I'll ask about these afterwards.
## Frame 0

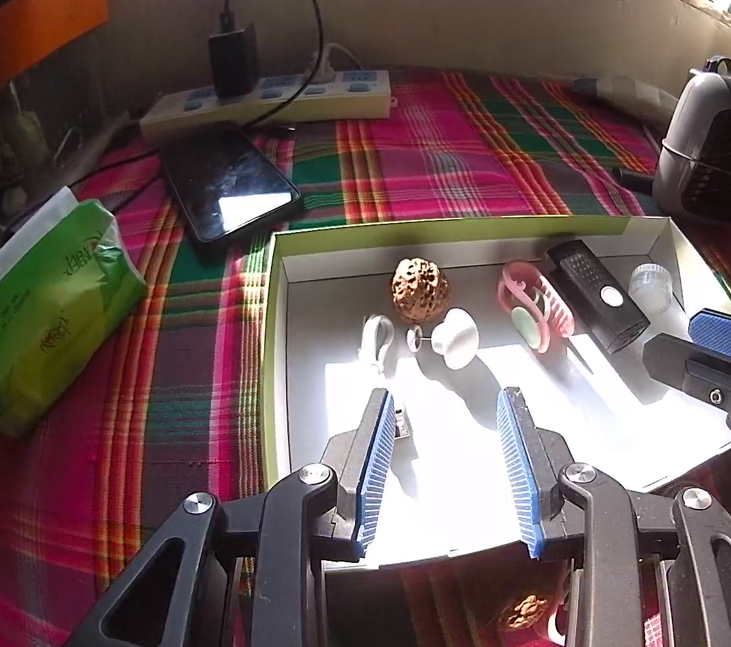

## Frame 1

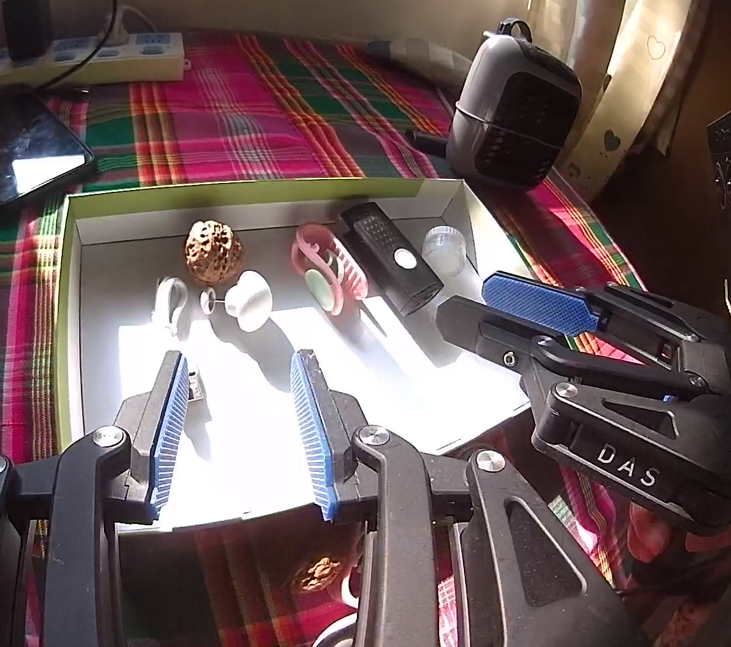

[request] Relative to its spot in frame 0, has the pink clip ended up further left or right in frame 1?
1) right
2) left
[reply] 2) left
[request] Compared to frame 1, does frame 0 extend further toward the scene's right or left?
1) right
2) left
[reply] 2) left
